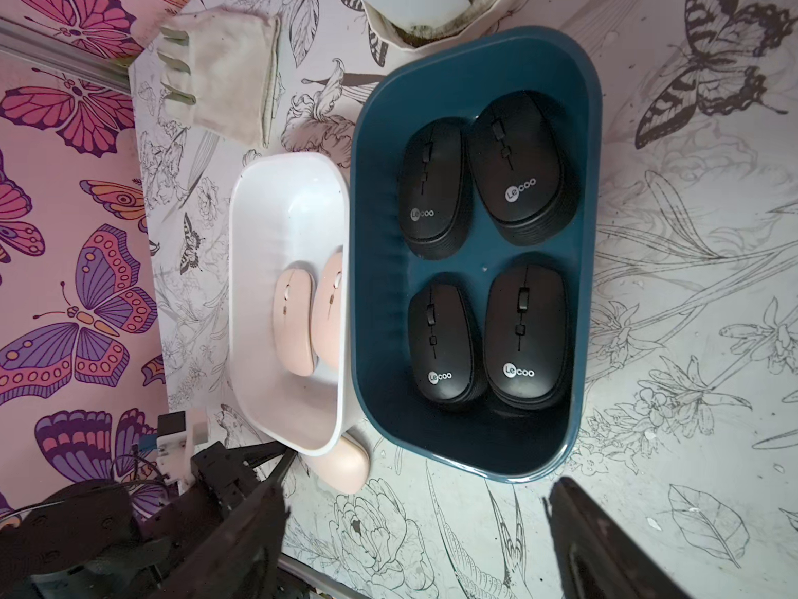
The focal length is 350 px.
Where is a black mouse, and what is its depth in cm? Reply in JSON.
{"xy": [522, 172], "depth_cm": 22.4}
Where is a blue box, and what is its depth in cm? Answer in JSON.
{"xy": [508, 444], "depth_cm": 23.6}
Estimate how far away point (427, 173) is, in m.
0.265
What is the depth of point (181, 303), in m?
0.555
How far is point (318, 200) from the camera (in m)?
0.368
